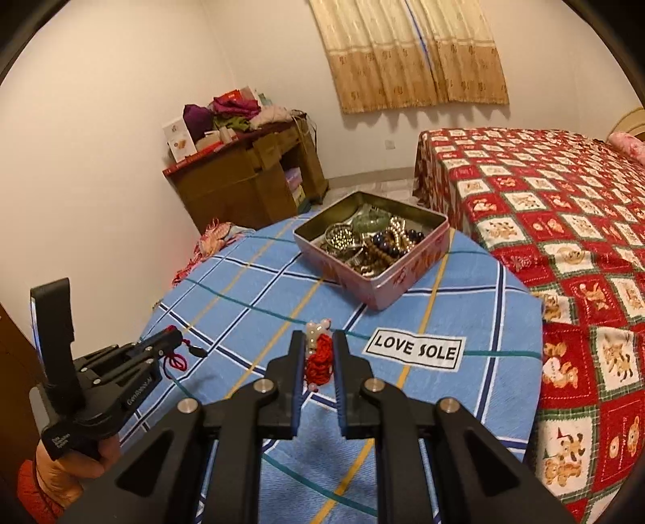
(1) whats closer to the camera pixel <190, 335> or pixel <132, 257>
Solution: pixel <190, 335>
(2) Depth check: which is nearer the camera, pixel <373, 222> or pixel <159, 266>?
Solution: pixel <373, 222>
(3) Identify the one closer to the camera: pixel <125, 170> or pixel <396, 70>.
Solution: pixel <125, 170>
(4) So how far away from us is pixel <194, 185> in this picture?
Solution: approx. 127.2 cm
